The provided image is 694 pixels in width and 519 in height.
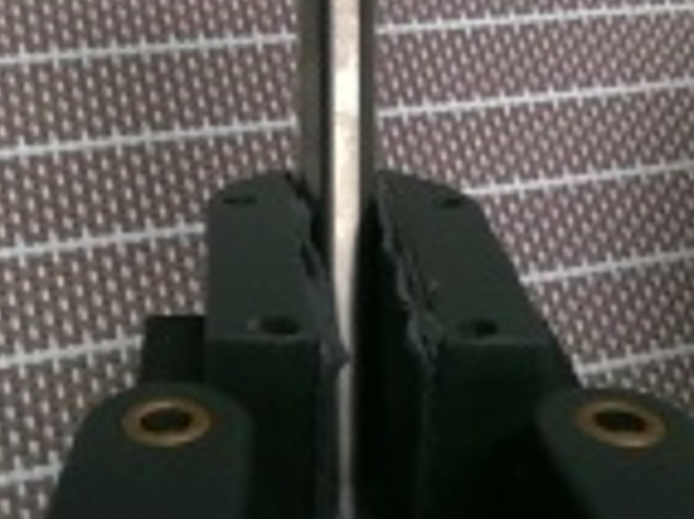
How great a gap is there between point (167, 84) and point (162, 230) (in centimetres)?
2.0

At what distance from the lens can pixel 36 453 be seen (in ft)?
0.36

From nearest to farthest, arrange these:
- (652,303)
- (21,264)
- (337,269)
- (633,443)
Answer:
1. (633,443)
2. (337,269)
3. (21,264)
4. (652,303)

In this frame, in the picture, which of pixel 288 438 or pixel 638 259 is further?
pixel 638 259

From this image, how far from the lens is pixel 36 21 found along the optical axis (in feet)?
0.43

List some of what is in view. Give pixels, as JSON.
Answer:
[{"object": "flat metal cutlery handle", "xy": [342, 12]}]

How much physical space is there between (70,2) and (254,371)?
0.07 m

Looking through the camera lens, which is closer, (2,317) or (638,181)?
(2,317)

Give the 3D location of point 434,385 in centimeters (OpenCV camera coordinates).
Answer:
(0.6, 1.0, 8.0)

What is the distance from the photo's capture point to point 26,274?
0.387ft

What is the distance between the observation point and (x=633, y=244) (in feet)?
0.47

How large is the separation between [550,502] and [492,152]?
76mm

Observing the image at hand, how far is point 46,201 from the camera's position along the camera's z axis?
0.12 m

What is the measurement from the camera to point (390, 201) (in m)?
0.10

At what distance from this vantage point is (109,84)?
13.0 centimetres

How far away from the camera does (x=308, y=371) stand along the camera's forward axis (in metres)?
0.08

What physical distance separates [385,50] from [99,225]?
0.154 feet

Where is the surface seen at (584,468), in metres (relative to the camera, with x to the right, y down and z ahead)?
(0.016, 0.014, 0.071)
